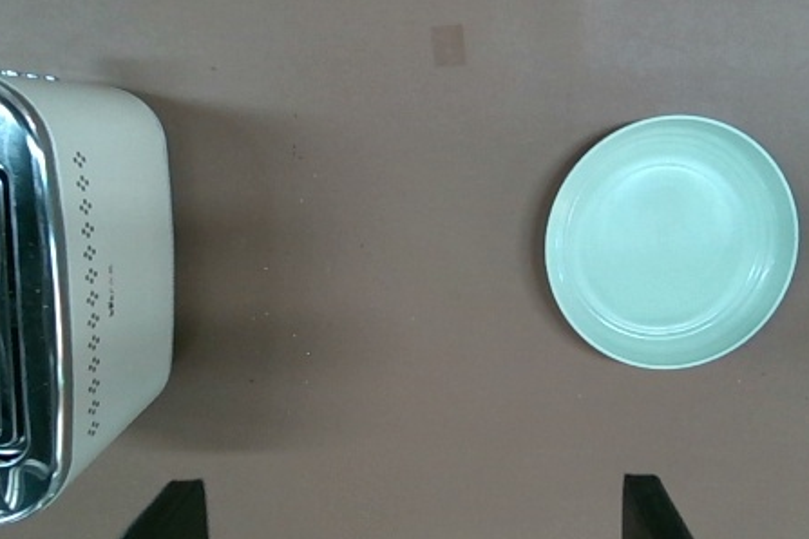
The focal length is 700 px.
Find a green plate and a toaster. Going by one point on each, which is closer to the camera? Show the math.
Green plate: pixel (672, 228), depth ≈ 55.4 cm
Toaster: pixel (26, 292), depth ≈ 36.0 cm
Depths: 36.0 < 55.4
Answer: toaster
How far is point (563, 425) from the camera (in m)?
0.58
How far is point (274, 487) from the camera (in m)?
0.58
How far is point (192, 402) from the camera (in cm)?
56.2
